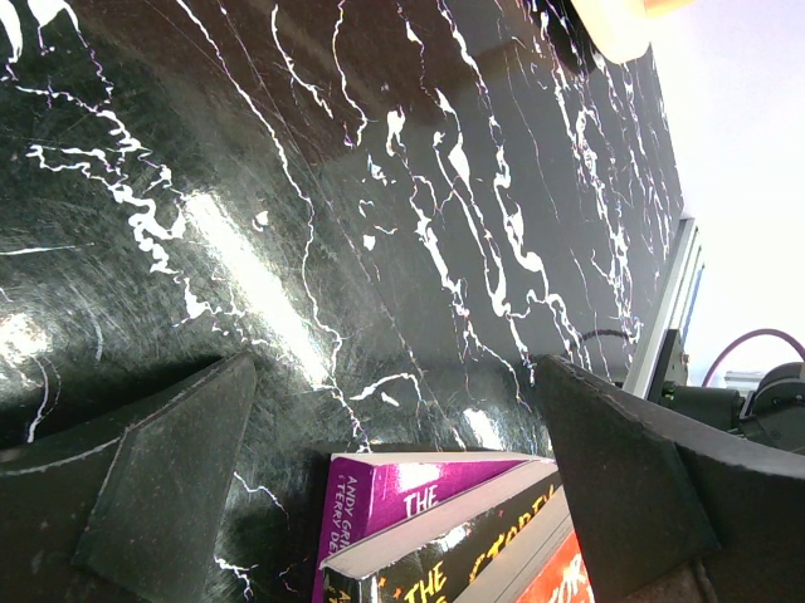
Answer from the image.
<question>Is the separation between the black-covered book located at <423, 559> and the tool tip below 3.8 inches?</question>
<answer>Yes</answer>
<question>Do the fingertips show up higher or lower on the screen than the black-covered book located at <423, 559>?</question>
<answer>Higher</answer>
